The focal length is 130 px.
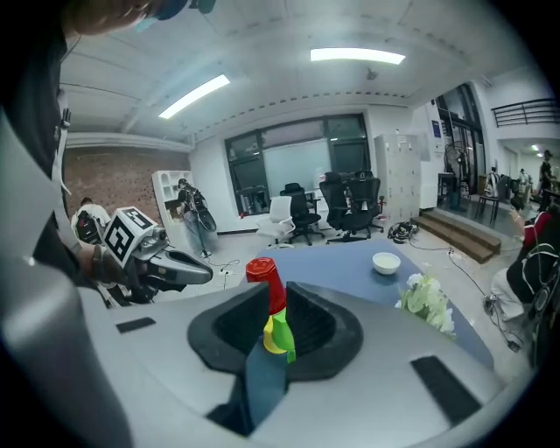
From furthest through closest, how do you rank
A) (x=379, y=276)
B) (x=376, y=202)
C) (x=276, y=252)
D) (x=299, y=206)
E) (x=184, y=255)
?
(x=299, y=206) → (x=376, y=202) → (x=276, y=252) → (x=379, y=276) → (x=184, y=255)

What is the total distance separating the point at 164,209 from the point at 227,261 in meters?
1.860

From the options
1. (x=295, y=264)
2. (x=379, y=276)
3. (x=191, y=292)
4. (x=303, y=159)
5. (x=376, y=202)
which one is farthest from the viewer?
(x=303, y=159)

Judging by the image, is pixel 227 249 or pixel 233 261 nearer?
pixel 233 261

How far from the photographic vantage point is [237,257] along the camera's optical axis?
2295 millimetres

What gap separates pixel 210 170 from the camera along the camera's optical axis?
3.231m

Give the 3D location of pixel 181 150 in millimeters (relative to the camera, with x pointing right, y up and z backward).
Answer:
(-2619, 1851, -2851)

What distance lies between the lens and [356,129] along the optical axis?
258.2 centimetres

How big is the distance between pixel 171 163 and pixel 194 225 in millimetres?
1812

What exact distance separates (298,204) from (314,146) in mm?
1575

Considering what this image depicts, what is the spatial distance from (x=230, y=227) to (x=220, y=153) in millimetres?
2038

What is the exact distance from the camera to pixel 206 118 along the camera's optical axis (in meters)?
2.469

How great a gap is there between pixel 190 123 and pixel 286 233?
344.2 centimetres

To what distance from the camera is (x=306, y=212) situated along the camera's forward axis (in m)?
2.668

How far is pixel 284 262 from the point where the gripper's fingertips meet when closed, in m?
0.516

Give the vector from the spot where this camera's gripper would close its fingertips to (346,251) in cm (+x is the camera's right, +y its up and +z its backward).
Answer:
(32.6, -9.9, -47.4)

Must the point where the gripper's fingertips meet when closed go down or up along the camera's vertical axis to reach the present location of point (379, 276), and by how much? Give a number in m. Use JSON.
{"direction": "down", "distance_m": 0.149}

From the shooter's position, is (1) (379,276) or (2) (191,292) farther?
(2) (191,292)

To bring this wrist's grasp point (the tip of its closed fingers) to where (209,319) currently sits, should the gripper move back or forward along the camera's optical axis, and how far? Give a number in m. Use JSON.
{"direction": "back", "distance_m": 0.055}

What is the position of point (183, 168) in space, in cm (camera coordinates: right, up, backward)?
(-261.4, 140.1, -302.7)

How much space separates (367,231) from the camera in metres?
2.084

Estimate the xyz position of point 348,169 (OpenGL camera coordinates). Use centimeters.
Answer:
(170.7, 123.1, -290.2)

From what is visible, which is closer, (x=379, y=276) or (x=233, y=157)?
(x=379, y=276)

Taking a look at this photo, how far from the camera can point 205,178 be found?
3.305 metres

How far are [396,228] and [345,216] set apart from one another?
3.808 feet

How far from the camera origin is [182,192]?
7.952ft

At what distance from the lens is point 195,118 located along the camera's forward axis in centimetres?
231.5
